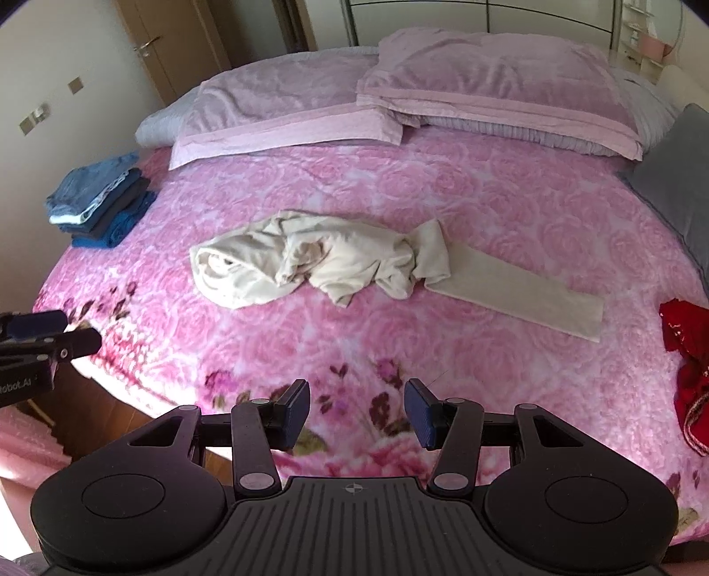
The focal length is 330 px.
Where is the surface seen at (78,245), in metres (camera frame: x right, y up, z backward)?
(-0.919, 0.216, -0.821)

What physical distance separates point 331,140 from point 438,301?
0.561 meters

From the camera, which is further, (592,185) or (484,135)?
(484,135)

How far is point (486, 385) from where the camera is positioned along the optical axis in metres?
0.423

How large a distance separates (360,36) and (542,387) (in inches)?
94.89

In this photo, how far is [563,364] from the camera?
0.411 meters

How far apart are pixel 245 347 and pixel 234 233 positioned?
11.70 inches

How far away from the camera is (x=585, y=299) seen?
456 mm

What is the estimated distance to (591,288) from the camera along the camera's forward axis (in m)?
0.471

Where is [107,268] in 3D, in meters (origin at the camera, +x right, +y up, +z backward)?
(-0.673, 0.114, -0.733)

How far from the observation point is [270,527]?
1.79 inches

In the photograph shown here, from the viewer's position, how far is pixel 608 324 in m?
0.424

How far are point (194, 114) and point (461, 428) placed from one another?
1169 mm

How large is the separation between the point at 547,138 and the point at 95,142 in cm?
225.7

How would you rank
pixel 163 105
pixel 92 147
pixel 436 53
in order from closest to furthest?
1. pixel 436 53
2. pixel 92 147
3. pixel 163 105

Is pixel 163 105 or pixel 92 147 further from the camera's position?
pixel 163 105

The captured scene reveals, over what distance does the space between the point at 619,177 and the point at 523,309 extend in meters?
0.567

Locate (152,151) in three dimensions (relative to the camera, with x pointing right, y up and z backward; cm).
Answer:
(-84.1, 67.4, -110.9)

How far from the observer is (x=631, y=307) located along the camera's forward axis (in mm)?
430

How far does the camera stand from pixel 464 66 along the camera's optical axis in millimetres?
640

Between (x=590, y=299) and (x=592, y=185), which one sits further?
(x=592, y=185)

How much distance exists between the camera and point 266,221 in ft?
2.226

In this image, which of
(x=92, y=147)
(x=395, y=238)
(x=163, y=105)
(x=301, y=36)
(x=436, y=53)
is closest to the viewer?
(x=395, y=238)
